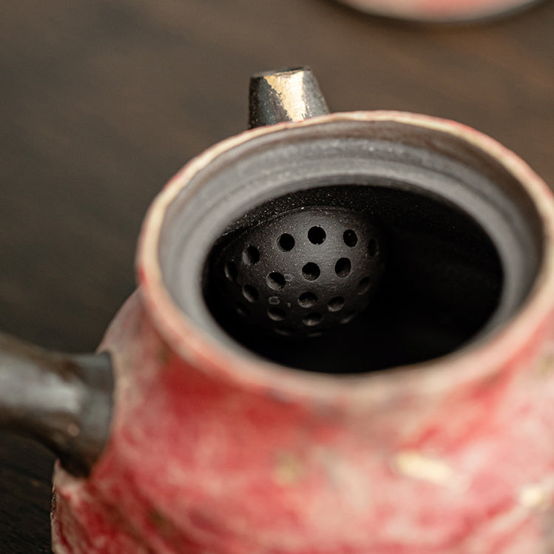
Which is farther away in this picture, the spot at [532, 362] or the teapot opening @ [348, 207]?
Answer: teapot opening @ [348, 207]
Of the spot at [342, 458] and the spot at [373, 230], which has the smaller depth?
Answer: spot at [342, 458]
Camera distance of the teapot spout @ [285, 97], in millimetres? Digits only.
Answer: 199
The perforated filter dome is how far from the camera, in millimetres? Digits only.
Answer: 197
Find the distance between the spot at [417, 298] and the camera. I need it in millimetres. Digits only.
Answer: 201
